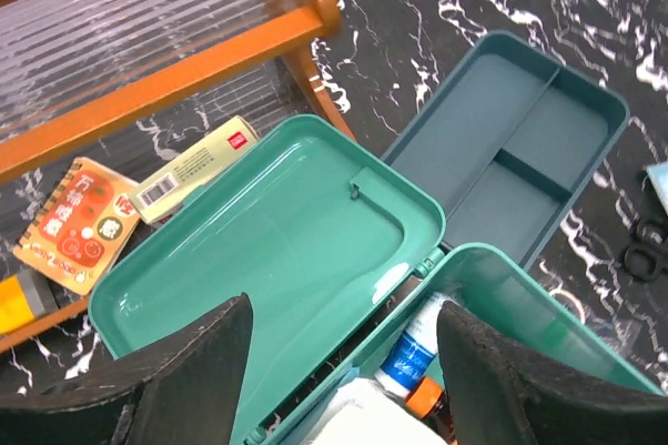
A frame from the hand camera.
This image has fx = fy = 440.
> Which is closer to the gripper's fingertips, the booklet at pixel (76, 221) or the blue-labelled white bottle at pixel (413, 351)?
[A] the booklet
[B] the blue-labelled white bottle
B
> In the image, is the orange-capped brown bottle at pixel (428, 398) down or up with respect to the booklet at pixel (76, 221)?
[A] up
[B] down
B
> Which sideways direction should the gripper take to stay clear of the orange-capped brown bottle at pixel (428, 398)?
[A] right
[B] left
B
